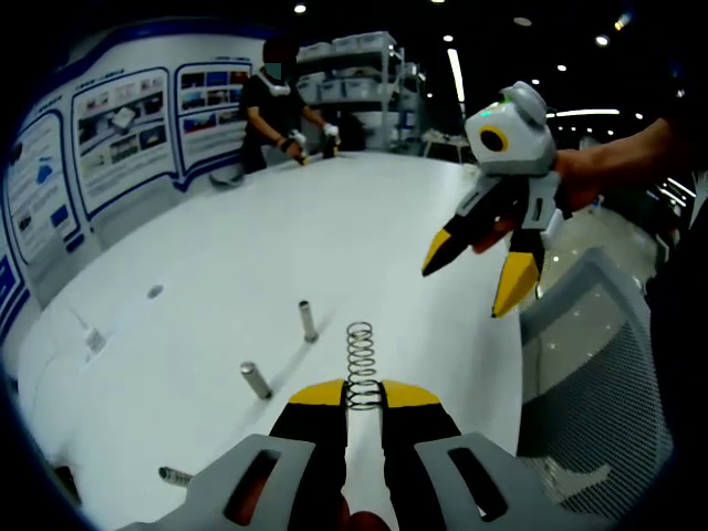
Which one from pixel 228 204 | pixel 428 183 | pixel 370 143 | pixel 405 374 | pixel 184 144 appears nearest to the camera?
pixel 405 374

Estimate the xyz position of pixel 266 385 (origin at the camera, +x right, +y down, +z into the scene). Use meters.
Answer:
(-0.089, 0.111, 0.198)

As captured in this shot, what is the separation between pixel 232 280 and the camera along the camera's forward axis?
36.1 cm

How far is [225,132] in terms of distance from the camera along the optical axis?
1.79 metres

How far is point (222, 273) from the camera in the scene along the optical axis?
37.7 cm

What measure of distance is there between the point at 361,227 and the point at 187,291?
0.38m

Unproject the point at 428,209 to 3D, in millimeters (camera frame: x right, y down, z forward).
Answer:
(198, -172, 619)

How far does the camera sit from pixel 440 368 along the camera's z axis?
23.5 centimetres

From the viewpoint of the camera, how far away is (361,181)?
85.4cm

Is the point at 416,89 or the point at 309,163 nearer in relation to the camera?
the point at 309,163

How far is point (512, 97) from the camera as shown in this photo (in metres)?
0.12

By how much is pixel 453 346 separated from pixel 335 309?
0.527ft

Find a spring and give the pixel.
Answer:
(361,358)

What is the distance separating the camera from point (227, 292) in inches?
13.26

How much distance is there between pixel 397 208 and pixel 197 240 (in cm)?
53.7

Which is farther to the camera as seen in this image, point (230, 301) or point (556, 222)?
point (230, 301)

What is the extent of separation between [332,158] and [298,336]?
4.337 feet

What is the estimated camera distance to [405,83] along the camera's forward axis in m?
2.42
